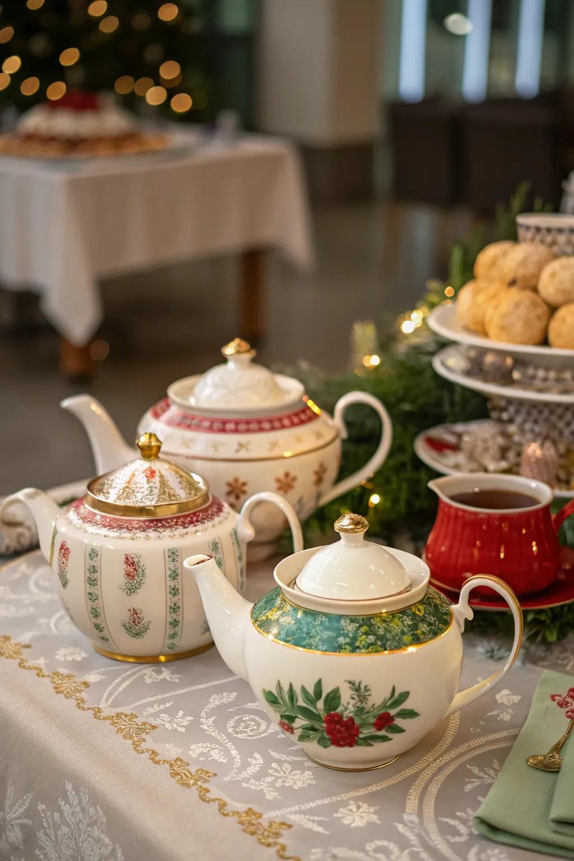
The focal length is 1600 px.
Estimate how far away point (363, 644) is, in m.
1.094
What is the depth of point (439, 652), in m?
1.113
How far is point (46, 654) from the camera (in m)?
1.307
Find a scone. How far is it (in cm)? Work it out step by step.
Pixel: (517, 318)
Edges: (485, 322), (549, 313)
Size in the image = √((549 − 485)² + (322 − 313)²) = 65 px
Actual size ≈ 6.2 cm
Distance = focal length × actual size / size in the image = 1600 × 6.2 / 65 = 152.6 cm
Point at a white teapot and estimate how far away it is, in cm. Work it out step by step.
Pixel: (348, 646)
Edges: (204, 607), (496, 682)
Size in the image = √((496 − 204)² + (682 − 607)²) = 301 px
Actual size ≈ 20.9 cm
Distance = focal length × actual size / size in the image = 1600 × 20.9 / 301 = 111.1 cm
